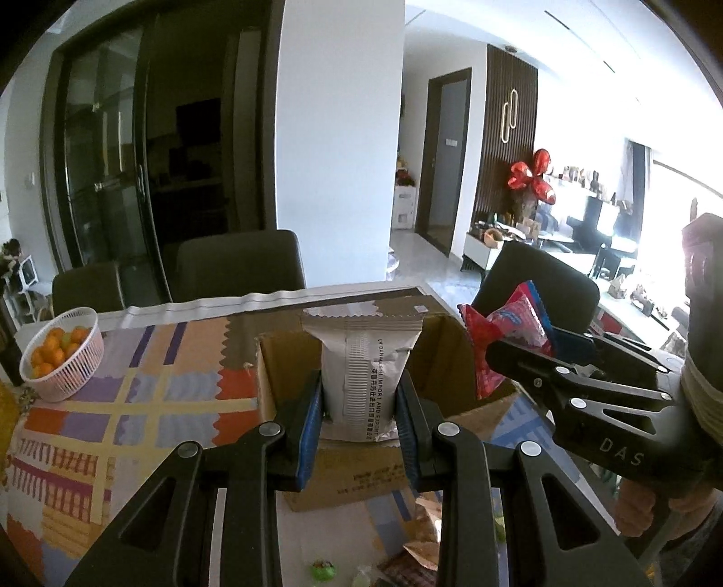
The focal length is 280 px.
The surface at (452, 188) lies at a distance from the surface at (213, 462) of about 349 cm.
The estimated depth of the surface at (431, 139) from the camera is 294 cm.
Relative to the camera, the surface at (246, 116) sits at a depth of 107 cm.
A string stretched from the surface at (312, 152) to the surface at (431, 139) would measure 254 cm.
The surface at (375, 92) and the surface at (246, 116) sit about 65 cm from each other.
The estimated depth of the surface at (375, 92) from the camera is 103 cm.
The depth of the surface at (452, 188) is 300 cm.
